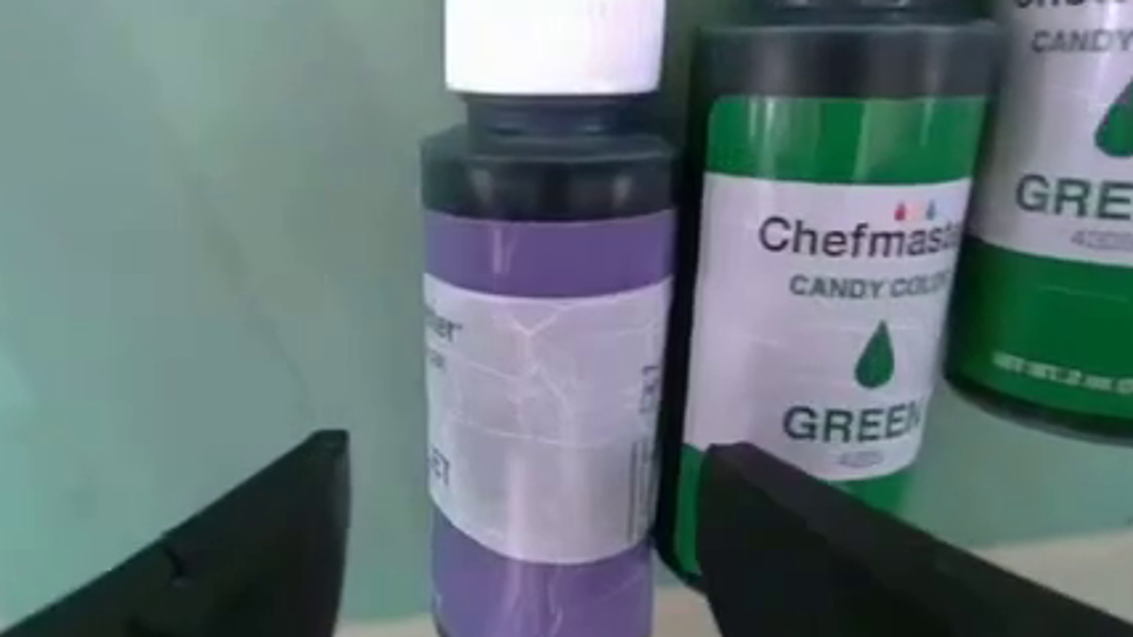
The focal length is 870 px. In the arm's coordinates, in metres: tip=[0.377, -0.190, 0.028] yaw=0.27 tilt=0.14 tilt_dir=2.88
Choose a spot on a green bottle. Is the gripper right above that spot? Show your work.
Green bottle: pixel (1131, 248)
Where the gripper would land: (530, 447)
Gap right in the image ~ 0.069 m
Gap up in the image ~ 0.030 m
Image right, in the arm's axes = (cos(yaw), sin(yaw)) = (cos(0.27), sin(0.27)) = (0.964, 0.267)
Image up, in the arm's axes = (-sin(yaw), cos(yaw)) = (-0.267, 0.964)
Move = gap right * image right + gap up * image up = 0.069 * (0.964, 0.267) + 0.030 * (-0.267, 0.964) = (0.059, 0.047) m
New position = tip + move = (0.377, -0.190) + (0.059, 0.047) = (0.436, -0.143) m
Distance to move = sqrt(0.059**2 + 0.047**2) = 0.075 m
Lined up (within 0.02 m)? 0.075 >= 0.02, so no
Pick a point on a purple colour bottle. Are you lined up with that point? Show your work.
Purple colour bottle: pixel (547, 179)
Where the gripper would land: (530, 447)
Gap right in the image ~ 0.001 m
Gap up in the image ~ 0.036 m
Image right, in the arm's axes = (cos(yaw), sin(yaw)) = (cos(0.27), sin(0.27)) = (0.964, 0.267)
Image up, in the arm's axes = (-sin(yaw), cos(yaw)) = (-0.267, 0.964)
Move = gap right * image right + gap up * image up = 0.001 * (0.964, 0.267) + 0.036 * (-0.267, 0.964) = (-0.009, 0.035) m
New position = tip + move = (0.377, -0.190) + (-0.009, 0.035) = (0.368, -0.155) m
Distance to move = sqrt((-0.009)**2 + 0.035**2) = 0.036 m
Lined up (within 0.02 m)? 0.036 >= 0.02, so no
